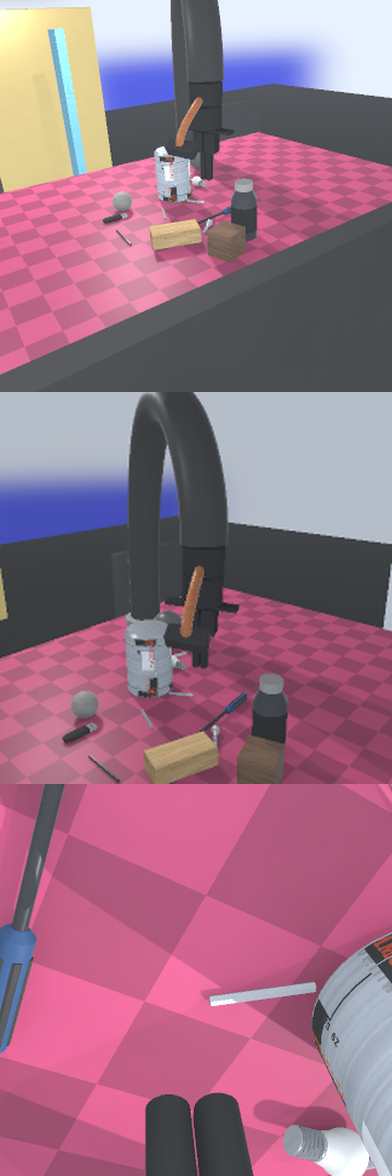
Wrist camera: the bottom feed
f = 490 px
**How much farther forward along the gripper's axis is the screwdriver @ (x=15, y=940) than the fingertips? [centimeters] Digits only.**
4.8

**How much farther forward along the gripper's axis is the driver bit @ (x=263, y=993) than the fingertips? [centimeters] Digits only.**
5.9

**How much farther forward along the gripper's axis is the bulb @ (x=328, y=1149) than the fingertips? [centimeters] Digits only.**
4.7

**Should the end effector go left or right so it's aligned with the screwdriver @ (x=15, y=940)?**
left

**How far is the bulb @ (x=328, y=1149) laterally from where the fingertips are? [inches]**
right 2.7

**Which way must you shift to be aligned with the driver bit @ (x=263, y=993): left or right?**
right

